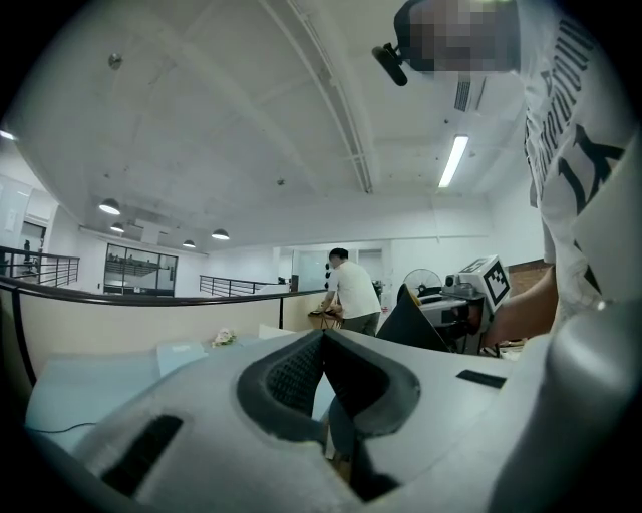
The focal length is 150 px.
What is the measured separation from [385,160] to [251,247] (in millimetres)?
4684

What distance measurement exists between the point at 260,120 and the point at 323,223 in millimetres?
2696

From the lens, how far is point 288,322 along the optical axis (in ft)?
4.93

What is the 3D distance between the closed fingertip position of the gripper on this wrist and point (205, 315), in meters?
1.01

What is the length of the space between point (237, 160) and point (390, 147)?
308.9 centimetres

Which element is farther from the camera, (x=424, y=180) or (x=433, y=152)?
(x=424, y=180)

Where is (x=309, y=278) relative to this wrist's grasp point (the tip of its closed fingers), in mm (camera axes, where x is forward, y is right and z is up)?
(5806, -444, -879)

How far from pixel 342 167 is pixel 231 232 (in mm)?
4561

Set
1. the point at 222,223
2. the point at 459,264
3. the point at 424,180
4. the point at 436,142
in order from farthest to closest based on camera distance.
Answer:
the point at 222,223, the point at 424,180, the point at 459,264, the point at 436,142

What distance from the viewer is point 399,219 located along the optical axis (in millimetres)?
3239

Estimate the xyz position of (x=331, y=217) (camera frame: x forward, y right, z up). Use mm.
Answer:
(3879, 290, 964)

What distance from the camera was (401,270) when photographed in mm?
3182

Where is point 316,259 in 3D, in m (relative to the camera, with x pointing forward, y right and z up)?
(5.923, -0.157, -0.174)

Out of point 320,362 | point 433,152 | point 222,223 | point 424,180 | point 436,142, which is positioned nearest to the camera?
point 320,362

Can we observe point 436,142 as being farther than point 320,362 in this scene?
Yes

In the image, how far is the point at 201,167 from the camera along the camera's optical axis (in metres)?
2.70

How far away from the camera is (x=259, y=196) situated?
4.20m

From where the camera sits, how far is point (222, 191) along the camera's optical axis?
12.346 feet

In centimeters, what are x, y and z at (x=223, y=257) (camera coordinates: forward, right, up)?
(554.4, -396.3, -9.9)

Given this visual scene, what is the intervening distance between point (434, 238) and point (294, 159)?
347.3 centimetres

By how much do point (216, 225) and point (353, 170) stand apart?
563.8 centimetres

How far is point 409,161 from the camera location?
2.47 metres

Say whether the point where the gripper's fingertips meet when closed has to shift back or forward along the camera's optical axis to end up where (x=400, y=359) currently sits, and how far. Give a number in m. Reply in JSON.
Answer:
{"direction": "back", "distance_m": 0.050}

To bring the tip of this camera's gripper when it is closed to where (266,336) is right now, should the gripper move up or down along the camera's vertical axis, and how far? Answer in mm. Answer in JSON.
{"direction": "down", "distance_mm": 523}

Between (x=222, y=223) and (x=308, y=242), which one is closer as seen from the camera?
(x=308, y=242)

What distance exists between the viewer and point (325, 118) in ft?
6.15

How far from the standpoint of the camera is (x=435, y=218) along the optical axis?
2897mm
